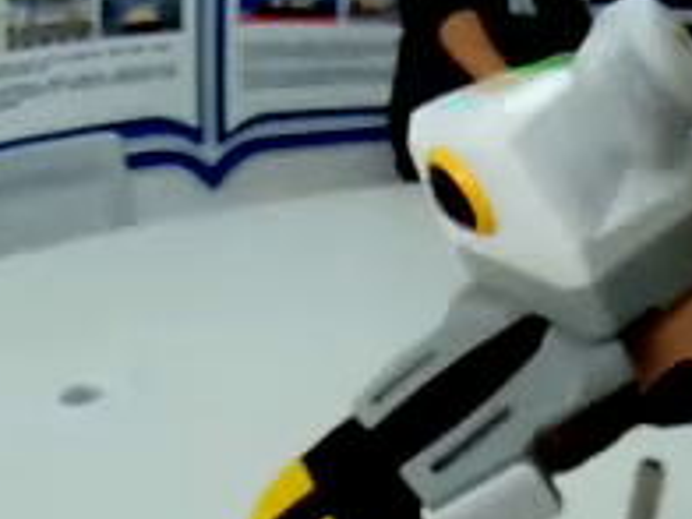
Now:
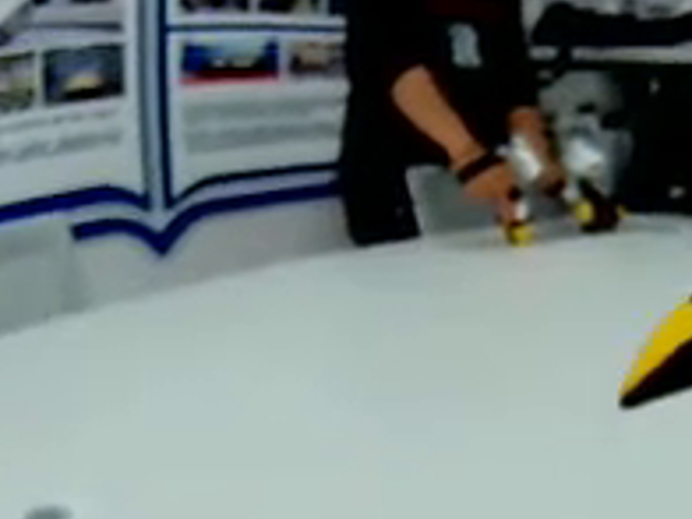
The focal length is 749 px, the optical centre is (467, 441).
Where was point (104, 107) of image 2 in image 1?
[161, 41]
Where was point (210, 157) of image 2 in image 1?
[264, 94]
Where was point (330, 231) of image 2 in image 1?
[380, 170]
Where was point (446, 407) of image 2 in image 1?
hidden
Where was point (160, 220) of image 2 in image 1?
[212, 154]
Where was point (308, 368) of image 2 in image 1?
[348, 282]
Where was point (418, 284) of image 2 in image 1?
hidden
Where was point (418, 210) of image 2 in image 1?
hidden
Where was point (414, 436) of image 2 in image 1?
hidden
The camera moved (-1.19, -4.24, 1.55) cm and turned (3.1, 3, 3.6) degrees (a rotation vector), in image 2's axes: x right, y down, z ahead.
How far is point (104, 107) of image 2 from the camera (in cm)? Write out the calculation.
Same point in image 1: (161, 41)
Lens distortion: too large to triangulate
Depth ≈ 190.4 cm
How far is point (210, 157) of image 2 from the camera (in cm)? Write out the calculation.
Same point in image 1: (264, 94)
Lens distortion: too large to triangulate
Depth ≈ 222.9 cm
